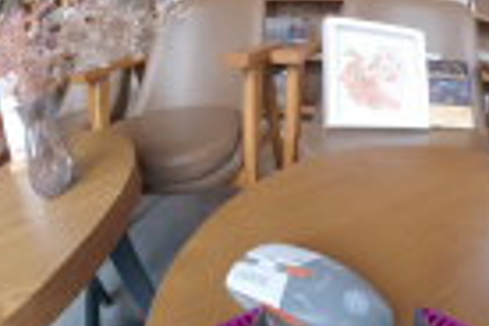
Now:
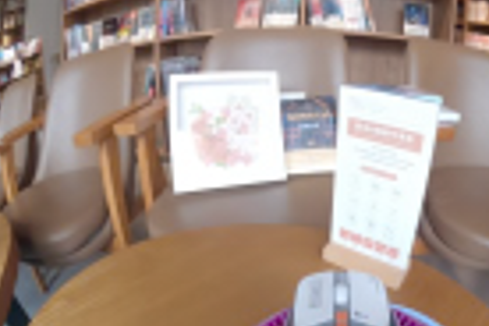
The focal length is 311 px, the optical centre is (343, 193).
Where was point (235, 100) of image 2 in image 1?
[386, 51]
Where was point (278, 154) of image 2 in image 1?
[423, 104]
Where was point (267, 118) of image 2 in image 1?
[413, 71]
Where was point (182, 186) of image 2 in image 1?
[335, 120]
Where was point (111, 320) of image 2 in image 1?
[342, 210]
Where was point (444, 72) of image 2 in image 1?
out of view
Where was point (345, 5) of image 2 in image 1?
out of view
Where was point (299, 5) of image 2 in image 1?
out of view
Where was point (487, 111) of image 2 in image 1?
out of view
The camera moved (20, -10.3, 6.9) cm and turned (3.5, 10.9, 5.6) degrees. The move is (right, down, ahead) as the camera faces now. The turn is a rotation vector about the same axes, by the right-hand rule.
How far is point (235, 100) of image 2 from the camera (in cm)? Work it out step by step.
Match in image 1: (386, 51)
Lens distortion: too large to triangulate
Depth by eye: about 71.4 cm
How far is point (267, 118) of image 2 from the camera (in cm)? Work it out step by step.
Match in image 1: (413, 71)
Lens distortion: too large to triangulate
Depth by eye: about 75.0 cm
